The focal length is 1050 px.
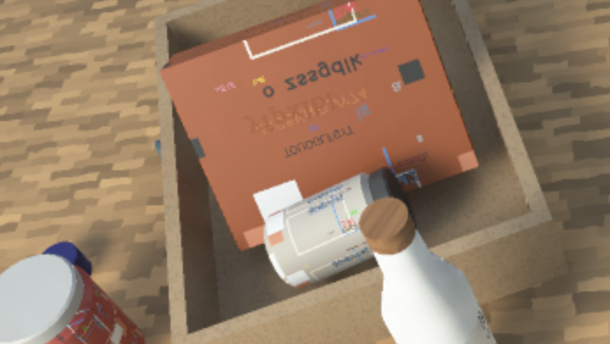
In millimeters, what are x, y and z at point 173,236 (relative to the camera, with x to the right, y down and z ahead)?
(-105, 52, 888)

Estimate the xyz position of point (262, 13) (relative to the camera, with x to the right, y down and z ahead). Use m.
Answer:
(-0.042, -0.162, 1.079)

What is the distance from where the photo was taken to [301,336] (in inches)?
32.36

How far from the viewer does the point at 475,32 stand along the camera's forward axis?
0.911 m

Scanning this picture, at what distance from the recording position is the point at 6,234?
1.074m

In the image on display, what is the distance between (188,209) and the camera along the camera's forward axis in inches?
36.67

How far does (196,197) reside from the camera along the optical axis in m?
0.964

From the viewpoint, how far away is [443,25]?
103.7 cm

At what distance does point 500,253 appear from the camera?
783 millimetres

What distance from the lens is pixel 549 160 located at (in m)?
0.890

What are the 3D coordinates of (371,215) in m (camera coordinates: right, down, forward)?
(0.040, 0.025, 0.622)

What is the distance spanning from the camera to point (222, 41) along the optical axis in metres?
0.889
